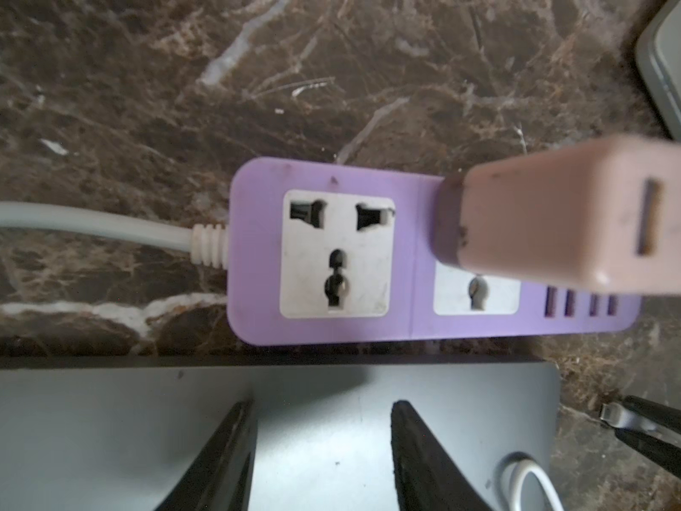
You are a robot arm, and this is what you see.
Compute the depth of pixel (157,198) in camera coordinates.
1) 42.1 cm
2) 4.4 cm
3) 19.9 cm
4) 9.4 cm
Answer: 4) 9.4 cm
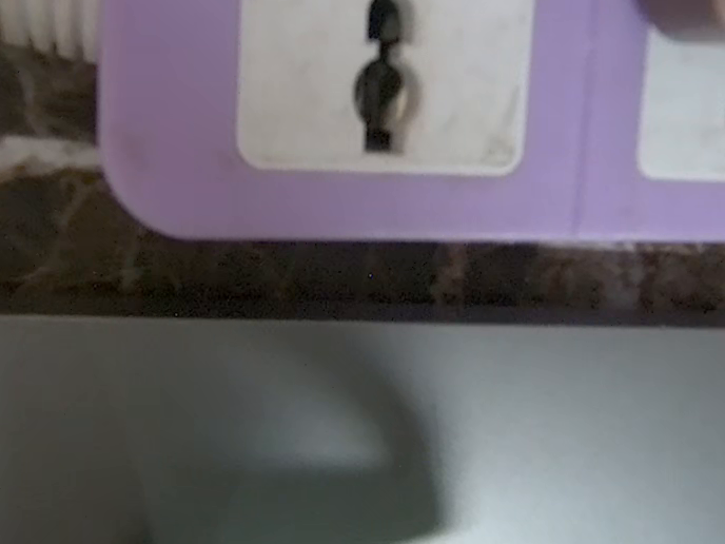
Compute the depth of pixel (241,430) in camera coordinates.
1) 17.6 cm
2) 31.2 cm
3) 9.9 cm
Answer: 3) 9.9 cm
